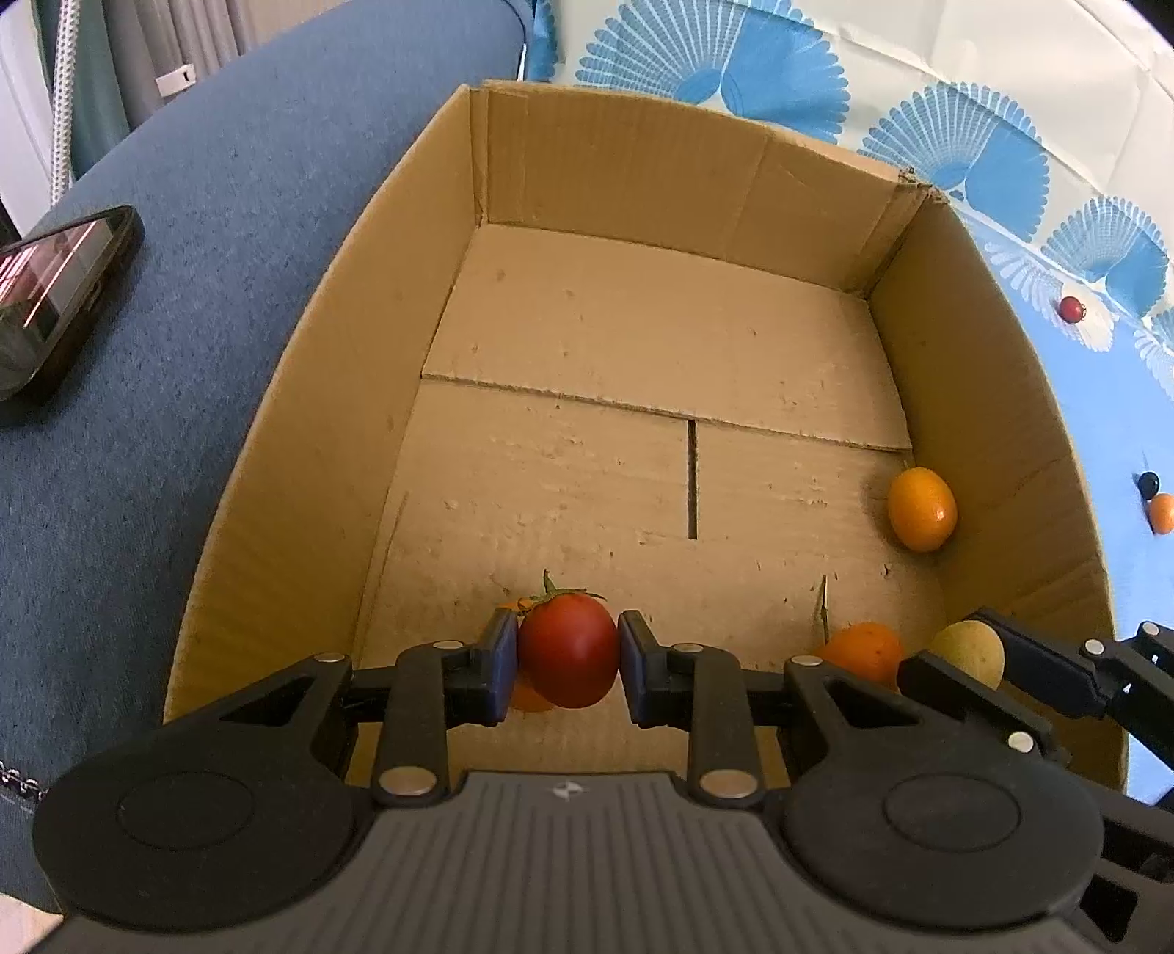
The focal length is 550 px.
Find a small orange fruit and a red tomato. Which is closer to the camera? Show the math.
Small orange fruit: at (923, 511), depth ≈ 21.8 cm
Red tomato: at (569, 641), depth ≈ 12.8 cm
Compare the depths: 12.8 < 21.8
Answer: red tomato
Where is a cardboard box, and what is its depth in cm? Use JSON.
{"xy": [637, 349], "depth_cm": 27.9}
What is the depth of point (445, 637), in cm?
20.4
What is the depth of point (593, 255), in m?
0.308
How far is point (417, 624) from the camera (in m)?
0.204
